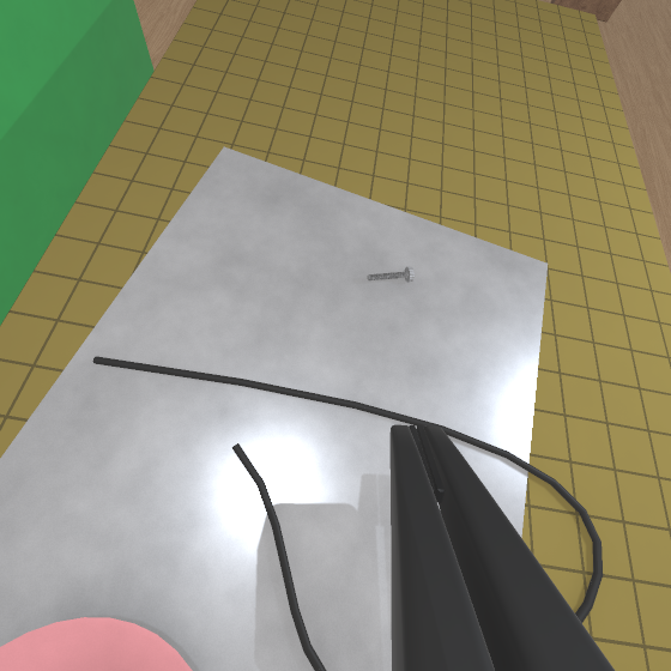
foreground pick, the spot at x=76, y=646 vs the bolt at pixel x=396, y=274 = the spot at x=76, y=646
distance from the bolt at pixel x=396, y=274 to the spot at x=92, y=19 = 74.2 cm
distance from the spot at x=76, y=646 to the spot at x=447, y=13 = 83.6 cm
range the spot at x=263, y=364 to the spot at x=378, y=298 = 12.2 cm
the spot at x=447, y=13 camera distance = 58.0 cm
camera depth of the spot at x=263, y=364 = 30.6 cm
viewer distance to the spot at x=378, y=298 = 34.7 cm
